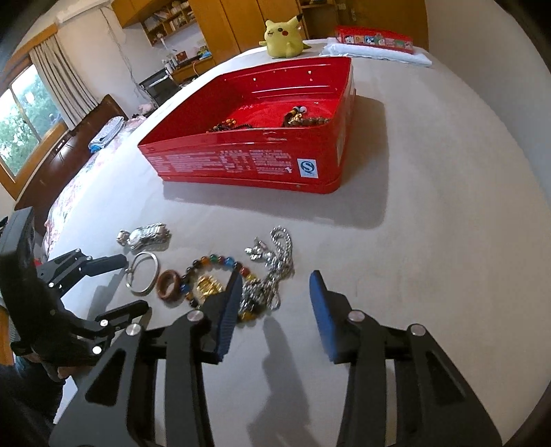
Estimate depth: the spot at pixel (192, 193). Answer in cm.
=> ~23.1 cm
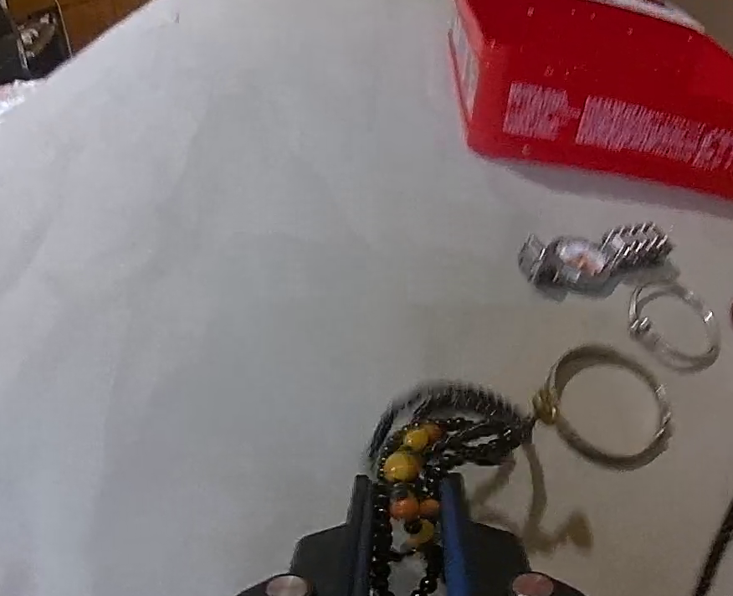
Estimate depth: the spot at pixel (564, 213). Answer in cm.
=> ~25.2 cm
